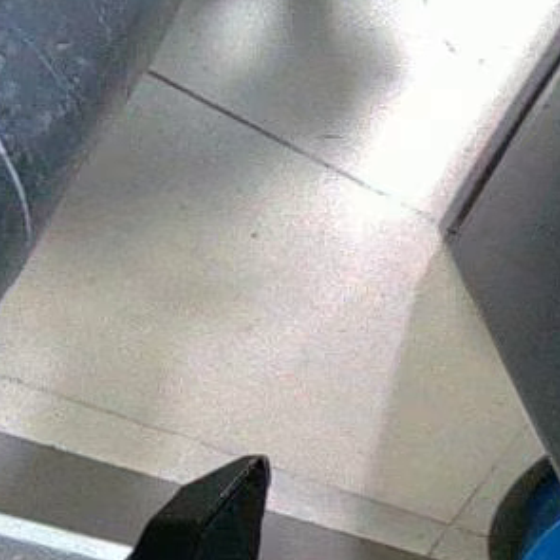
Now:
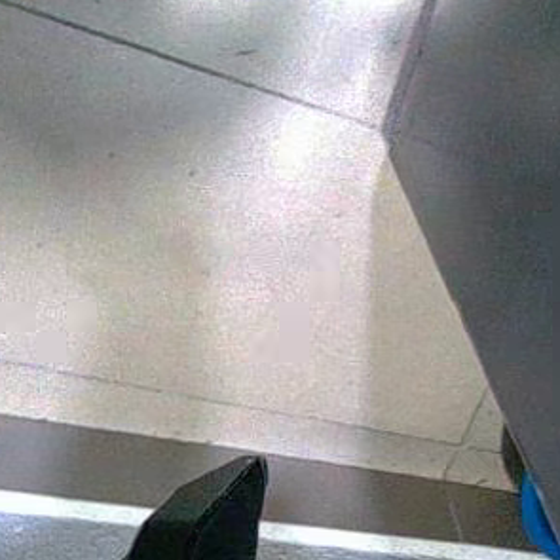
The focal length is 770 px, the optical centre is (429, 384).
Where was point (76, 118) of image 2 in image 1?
[156, 169]
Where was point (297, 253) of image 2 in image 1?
[336, 324]
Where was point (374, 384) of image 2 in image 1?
[382, 456]
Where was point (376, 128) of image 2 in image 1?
[435, 222]
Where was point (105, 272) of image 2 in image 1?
[148, 314]
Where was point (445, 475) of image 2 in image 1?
[430, 552]
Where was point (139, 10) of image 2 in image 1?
[239, 83]
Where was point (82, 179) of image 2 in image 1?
[148, 225]
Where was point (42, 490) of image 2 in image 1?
[44, 518]
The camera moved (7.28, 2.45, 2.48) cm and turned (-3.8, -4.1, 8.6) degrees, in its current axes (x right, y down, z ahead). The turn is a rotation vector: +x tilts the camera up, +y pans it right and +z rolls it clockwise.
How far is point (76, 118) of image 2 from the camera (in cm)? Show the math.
Match in image 1: (156, 169)
Lens distortion: small
With the camera's turn undone = (156, 169) rotated by (3.8, 4.1, -8.6) degrees = (179, 158)
Disparity in x = 179 − 76 = 103 px
Pixels from centre = 179 − 429 = -250 px
Depth = (focal length × move right − pixels from centre × move ahead) ÷ disparity = (770 × 7.28 − (-250) × 2.48) ÷ 103 = (5605.6 − (-620)) ÷ 103 = 6225.6 ÷ 103 = 60.4 cm
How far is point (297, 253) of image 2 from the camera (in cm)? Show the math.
Match in image 1: (336, 324)
Lens distortion: small
With the camera's turn undone = (336, 324) rotated by (3.8, 4.1, -8.6) degrees = (379, 284)
Disparity in x = 379 − 297 = 82 px
Pixels from centre = 379 − 429 = -50 px
Depth = (focal length × move right − pixels from centre × move ahead) ÷ disparity = (770 × 7.28 − (-50) × 2.48) ÷ 82 = (5605.6 − (-124)) ÷ 82 = 5729.6 ÷ 82 = 69.9 cm
